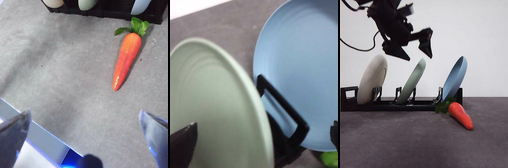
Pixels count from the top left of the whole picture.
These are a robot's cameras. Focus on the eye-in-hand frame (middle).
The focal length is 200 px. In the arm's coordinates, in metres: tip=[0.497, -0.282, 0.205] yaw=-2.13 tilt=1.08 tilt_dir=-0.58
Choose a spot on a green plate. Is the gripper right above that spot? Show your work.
Green plate: at (212, 118)
Going straight down, the gripper lands at: (264, 152)
Gap right in the image ≈ -0.056 m
Gap up in the image ≈ 0.054 m
Image right, in the arm's axes = (cos(yaw), sin(yaw)) = (cos(-2.13), sin(-2.13)) = (-0.531, -0.848)
Image up, in the arm's axes = (-sin(yaw), cos(yaw)) = (0.848, -0.531)
Move = gap right × image right + gap up × image up = -0.056 × (-0.531, -0.848) + 0.054 × (0.848, -0.531) = (0.076, 0.019) m
New position = tip + move = (0.497, -0.282) + (0.076, 0.019) = (0.573, -0.263) m
Distance to move = √(0.076² + 0.019²) = 0.078 m
Lined up (within 0.02 m)? 0.078 ≥ 0.02, so no
